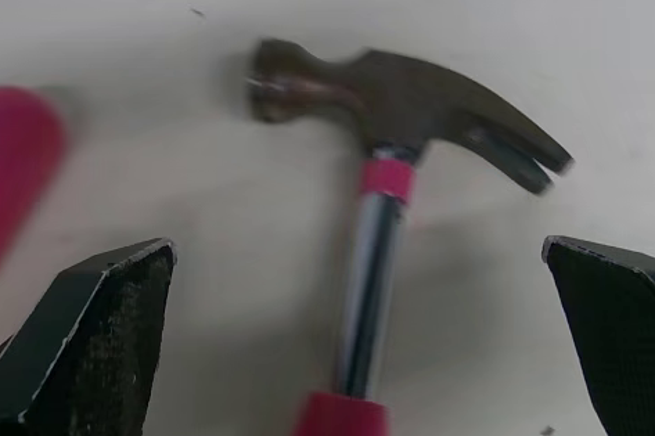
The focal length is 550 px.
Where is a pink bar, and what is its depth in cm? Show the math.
Pixel: (384, 176)
Edges: (363, 173), (412, 183)
Span in the image = √((412 - 363)² + (183 - 173)²) = 50 px
True span ≈ 1.1 cm
Distance from the camera = focal length · true span / span in the image = 550 · 1.1 / 50 = 12.1 cm
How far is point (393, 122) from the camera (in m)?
0.126
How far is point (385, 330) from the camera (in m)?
0.112
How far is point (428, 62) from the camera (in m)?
0.136
